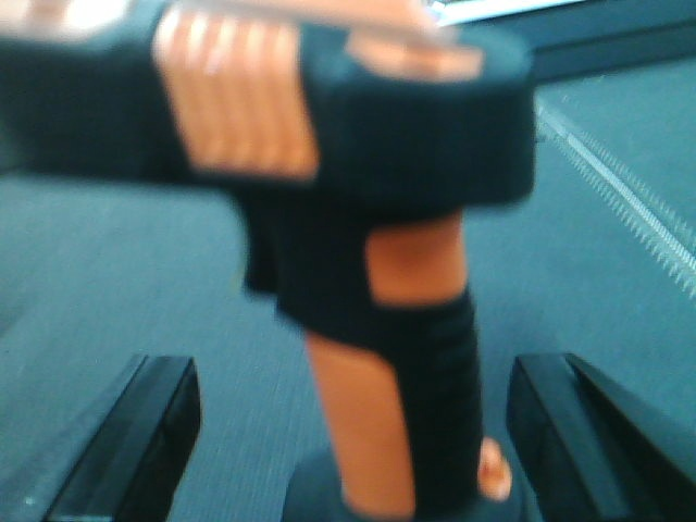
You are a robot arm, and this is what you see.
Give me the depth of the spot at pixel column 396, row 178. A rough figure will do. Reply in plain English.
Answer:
0.09 metres from the camera.
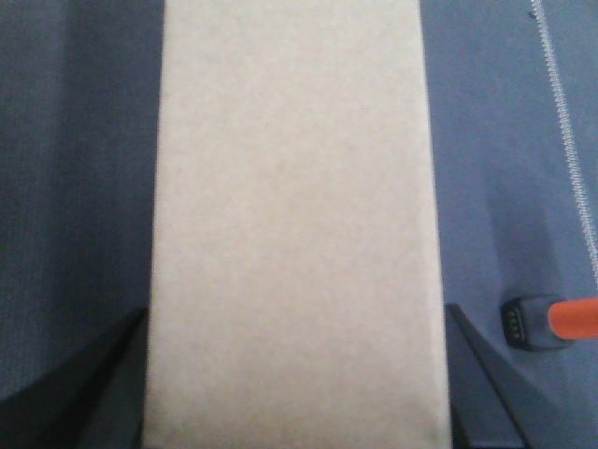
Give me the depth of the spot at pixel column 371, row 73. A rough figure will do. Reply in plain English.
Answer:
0.08 metres from the camera.
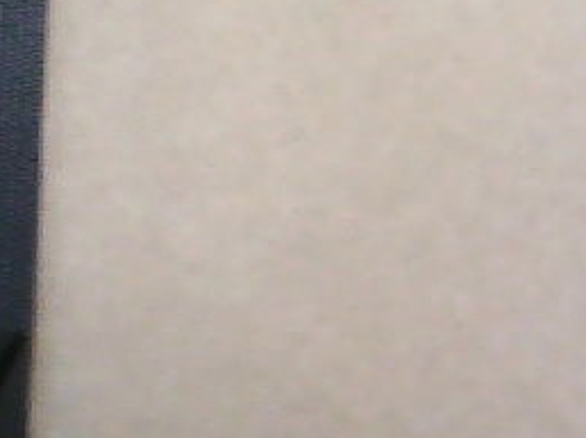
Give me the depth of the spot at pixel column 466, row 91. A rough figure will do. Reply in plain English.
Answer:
0.08 metres from the camera.
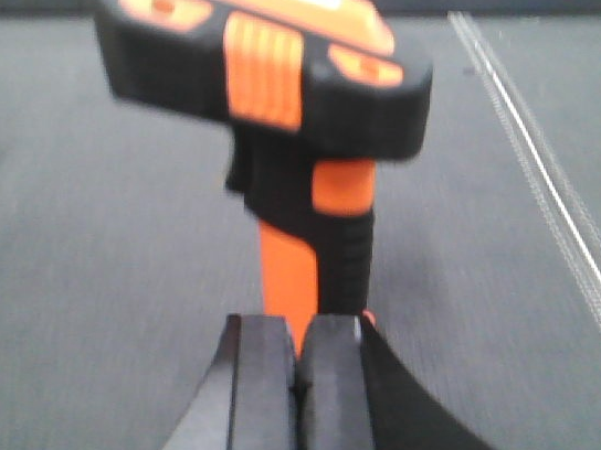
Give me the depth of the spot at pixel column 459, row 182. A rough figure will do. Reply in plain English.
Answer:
0.39 metres from the camera.
